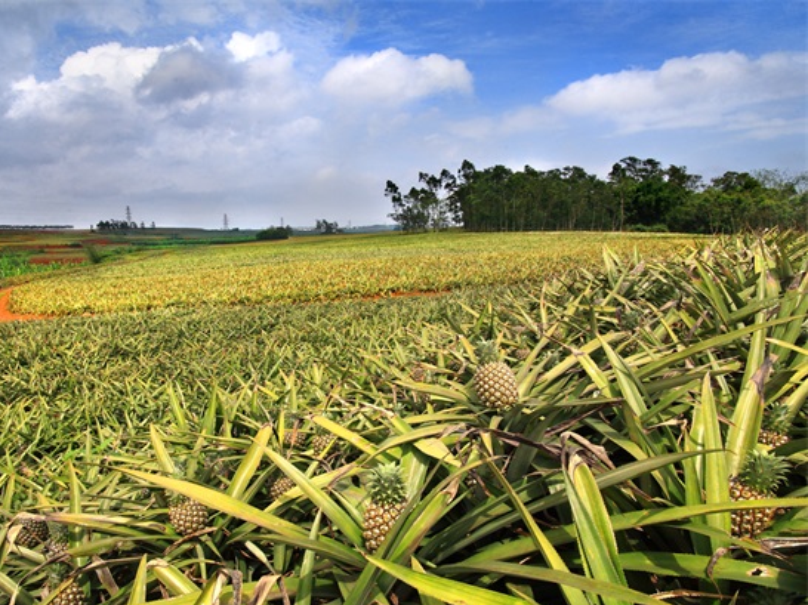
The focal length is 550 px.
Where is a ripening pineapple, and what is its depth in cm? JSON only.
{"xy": [382, 503], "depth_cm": 139.1}
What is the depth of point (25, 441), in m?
2.077
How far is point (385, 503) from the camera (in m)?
1.390
